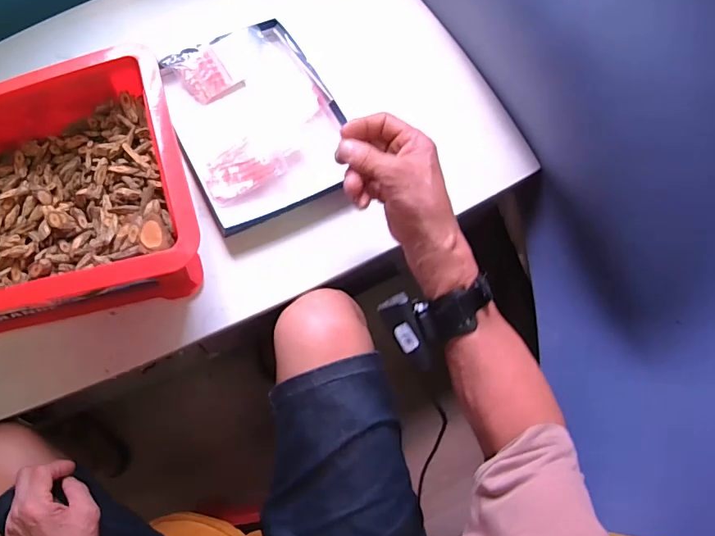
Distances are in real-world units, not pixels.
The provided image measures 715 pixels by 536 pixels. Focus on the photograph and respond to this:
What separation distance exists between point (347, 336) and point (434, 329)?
0.312 feet

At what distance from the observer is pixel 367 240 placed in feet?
1.84

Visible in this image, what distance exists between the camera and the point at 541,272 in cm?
65.4

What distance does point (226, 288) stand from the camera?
0.50m

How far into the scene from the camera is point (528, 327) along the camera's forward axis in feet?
2.42

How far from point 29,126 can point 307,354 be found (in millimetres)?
365

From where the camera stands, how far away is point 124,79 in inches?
16.20

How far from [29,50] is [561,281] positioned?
74.5 cm

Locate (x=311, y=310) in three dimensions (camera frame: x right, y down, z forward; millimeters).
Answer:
(-46, 43, 507)

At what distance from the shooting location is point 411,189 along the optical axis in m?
0.40

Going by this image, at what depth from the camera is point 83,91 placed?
0.41 metres

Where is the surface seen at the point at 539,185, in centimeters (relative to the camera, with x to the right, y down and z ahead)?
(25.1, -10.2, 64.0)

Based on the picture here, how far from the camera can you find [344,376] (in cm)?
47.7

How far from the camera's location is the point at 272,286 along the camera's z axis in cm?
51.9

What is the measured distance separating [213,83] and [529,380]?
17.70 inches

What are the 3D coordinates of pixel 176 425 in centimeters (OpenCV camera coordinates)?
(-31.7, 29.4, 84.8)

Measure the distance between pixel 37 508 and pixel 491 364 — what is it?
404mm
